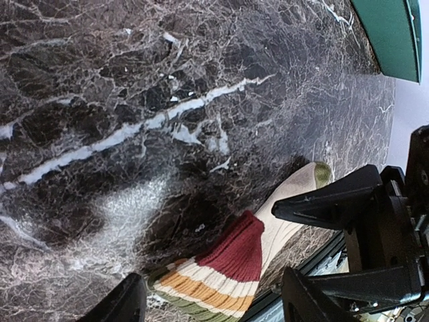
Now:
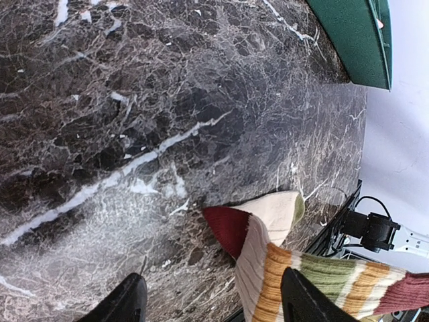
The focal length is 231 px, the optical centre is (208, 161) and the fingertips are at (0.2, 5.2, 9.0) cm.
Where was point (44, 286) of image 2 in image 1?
[63, 239]
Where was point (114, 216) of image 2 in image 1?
[153, 163]
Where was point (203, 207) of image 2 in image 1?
[243, 169]
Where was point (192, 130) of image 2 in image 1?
[238, 85]
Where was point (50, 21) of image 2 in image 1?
out of view
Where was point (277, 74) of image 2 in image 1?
[317, 49]
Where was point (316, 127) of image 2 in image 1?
[349, 110]
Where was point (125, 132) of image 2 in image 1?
[174, 74]
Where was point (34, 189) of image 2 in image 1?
[70, 120]
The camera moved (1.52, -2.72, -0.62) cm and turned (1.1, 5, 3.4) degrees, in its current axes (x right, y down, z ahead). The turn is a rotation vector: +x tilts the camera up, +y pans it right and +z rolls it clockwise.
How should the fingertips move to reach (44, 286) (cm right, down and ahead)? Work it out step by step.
Same point in image 1: (63, 239)
Lens distortion: too large to triangulate
Estimated depth ≈ 10.0 cm
Right of the camera ≈ -9.9 cm
Down from the camera ≈ 7.5 cm
Offset = (right, down, depth) - fingertips = (-9.9, 7.5, 10.0) - (0.2, 5.2, 9.0) = (-10.1, 2.3, 1.0) cm
Would closing now pinch that exact spot? no
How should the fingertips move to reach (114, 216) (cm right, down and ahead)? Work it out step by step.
Same point in image 1: (153, 163)
Lens distortion: too large to triangulate
Estimated depth ≈ 12.7 cm
Right of the camera ≈ -5.6 cm
Down from the camera ≈ 3.2 cm
Offset = (right, down, depth) - fingertips = (-5.6, 3.2, 12.7) - (0.2, 5.2, 9.0) = (-5.8, -2.0, 3.7) cm
Would closing now pinch that exact spot? no
